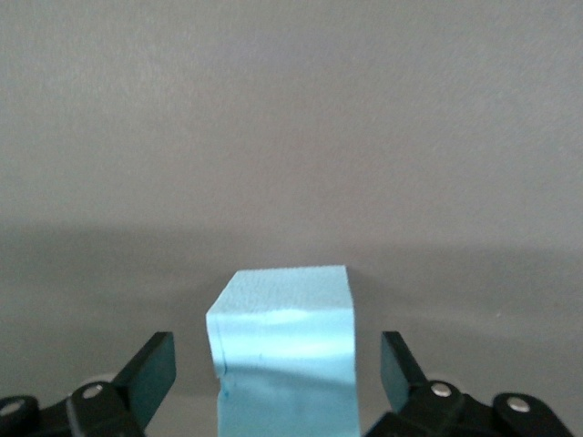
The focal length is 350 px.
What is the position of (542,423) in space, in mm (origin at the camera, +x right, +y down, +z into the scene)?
(63, 52, 88)

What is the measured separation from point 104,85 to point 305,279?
0.466 feet

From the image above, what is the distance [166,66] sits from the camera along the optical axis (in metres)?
0.18

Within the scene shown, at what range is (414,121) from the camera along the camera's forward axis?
177 millimetres

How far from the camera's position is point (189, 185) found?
18.5 centimetres

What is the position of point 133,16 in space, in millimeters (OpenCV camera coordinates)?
(-80, -101, 173)

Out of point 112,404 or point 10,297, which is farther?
point 10,297

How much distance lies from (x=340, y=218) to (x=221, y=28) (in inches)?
4.42

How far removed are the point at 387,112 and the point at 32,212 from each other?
0.20 metres

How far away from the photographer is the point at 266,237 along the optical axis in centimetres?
18.8

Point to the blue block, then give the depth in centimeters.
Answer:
[283, 351], 13.1 centimeters

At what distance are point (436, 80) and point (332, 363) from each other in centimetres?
14.1

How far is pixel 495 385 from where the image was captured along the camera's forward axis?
0.20m

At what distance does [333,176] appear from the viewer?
0.597 feet

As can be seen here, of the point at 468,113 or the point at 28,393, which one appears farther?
the point at 28,393

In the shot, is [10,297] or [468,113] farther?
[10,297]

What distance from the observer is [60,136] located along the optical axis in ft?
0.60

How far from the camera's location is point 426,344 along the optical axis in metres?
0.19
